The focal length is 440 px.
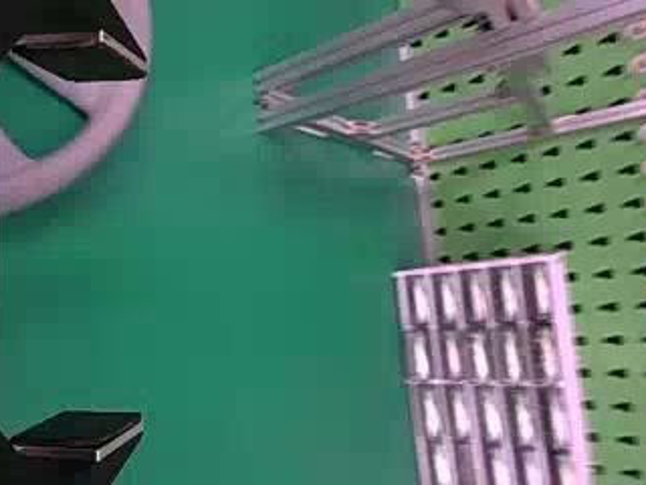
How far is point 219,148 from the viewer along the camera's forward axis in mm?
406

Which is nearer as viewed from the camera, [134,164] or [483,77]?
[134,164]

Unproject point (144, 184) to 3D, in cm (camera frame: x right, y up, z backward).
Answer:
(-13.4, 4.3, -34.0)

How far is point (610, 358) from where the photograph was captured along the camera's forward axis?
622 millimetres

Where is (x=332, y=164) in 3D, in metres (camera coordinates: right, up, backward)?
(0.013, 0.099, -0.558)

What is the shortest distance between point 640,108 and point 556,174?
143 millimetres

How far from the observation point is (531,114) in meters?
0.527

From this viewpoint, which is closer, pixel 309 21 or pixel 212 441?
pixel 212 441

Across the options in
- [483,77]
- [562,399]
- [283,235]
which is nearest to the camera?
[283,235]

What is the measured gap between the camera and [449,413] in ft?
2.000

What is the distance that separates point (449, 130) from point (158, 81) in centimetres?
54.2

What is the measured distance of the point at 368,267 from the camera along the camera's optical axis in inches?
23.60

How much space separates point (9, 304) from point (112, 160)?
0.115 m

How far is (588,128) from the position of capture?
24.52 inches

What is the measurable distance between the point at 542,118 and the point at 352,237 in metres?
0.294

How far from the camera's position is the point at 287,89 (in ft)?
1.496

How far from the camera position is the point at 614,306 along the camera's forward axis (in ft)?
2.052

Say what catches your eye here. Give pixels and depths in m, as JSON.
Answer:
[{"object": "stand", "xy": [374, 89], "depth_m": 0.375}, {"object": "wheel", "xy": [95, 132], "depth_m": 0.264}]
